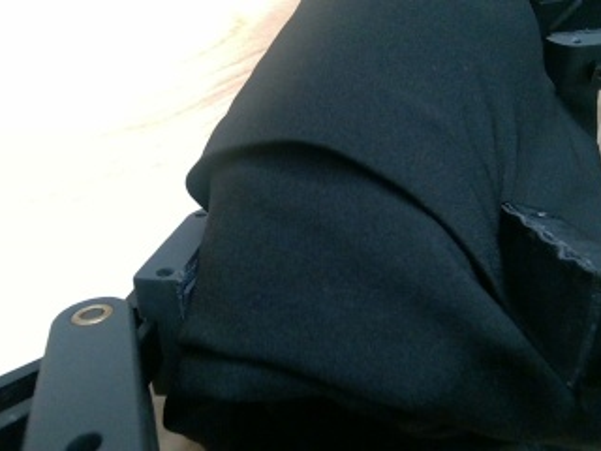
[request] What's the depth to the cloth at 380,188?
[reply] Roughly 7.3 centimeters from the viewpoint.
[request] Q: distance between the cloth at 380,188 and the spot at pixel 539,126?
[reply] Best guess: 12.4 centimeters.
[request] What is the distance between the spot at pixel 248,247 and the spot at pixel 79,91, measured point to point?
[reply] ~8.4 centimeters
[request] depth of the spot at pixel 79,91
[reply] Depth: 12.1 centimeters.
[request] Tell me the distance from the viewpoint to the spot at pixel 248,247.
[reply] I'd estimate 7.3 centimeters.
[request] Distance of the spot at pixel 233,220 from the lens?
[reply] It's roughly 7.5 centimeters from the lens.
